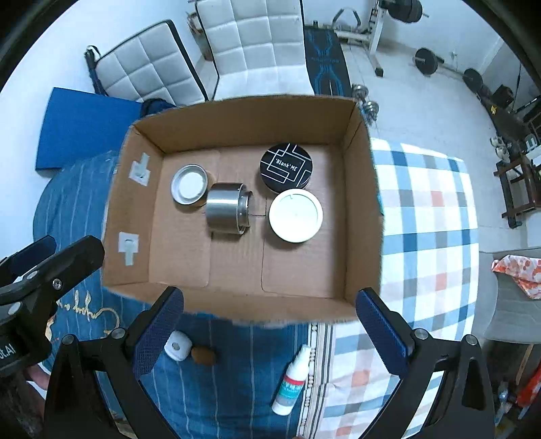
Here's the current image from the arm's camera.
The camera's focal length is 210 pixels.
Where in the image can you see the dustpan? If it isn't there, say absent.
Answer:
absent
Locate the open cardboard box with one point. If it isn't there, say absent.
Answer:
x=358, y=216
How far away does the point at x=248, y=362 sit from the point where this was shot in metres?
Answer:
0.273
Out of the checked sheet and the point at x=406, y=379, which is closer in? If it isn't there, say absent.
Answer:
point at x=406, y=379
